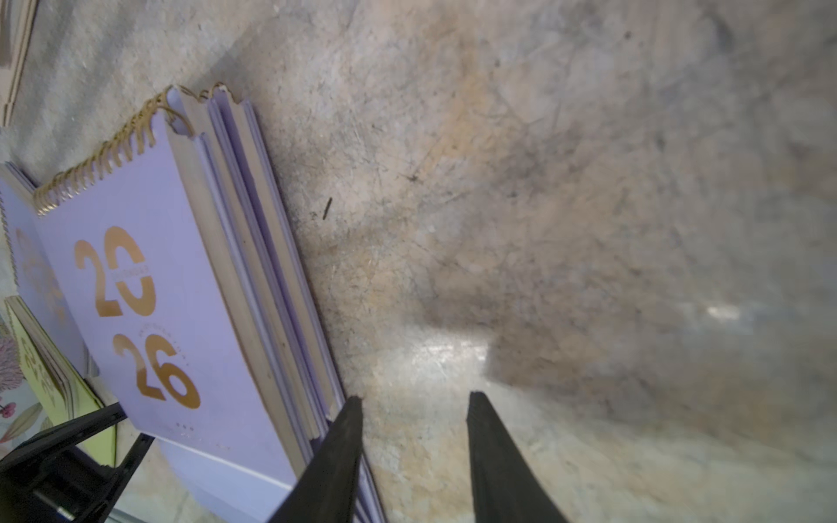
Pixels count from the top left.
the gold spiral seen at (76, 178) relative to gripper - 13.7 cm left, 5.9 cm up, 5.5 cm forward.
